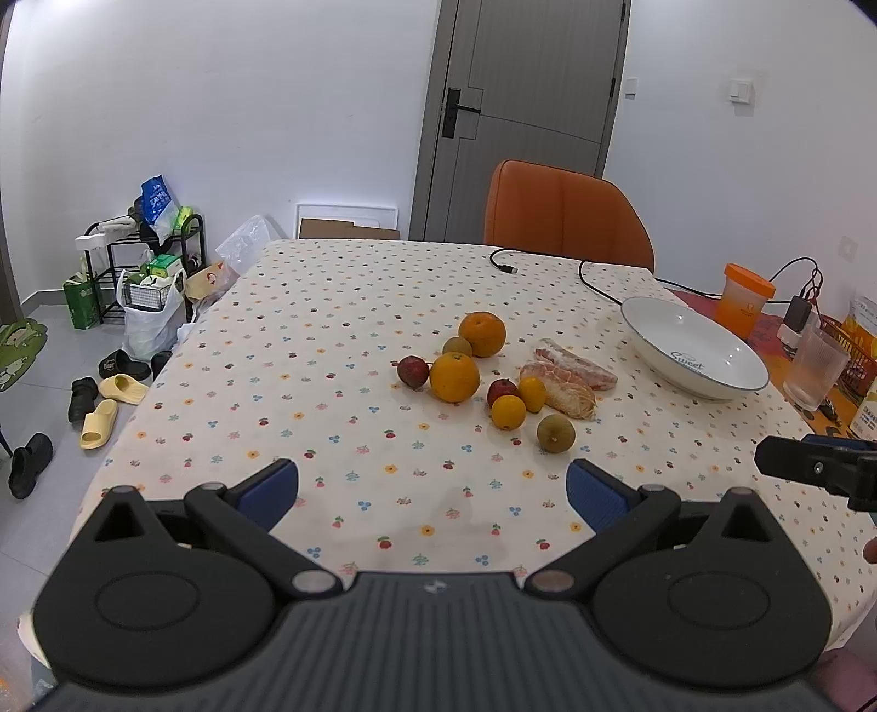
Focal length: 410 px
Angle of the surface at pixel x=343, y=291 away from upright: 90 deg
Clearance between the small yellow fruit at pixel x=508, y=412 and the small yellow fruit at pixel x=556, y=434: 1.4 cm
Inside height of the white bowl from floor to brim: 3.3 cm
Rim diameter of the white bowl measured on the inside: 19.1 cm
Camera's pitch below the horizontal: 32 deg
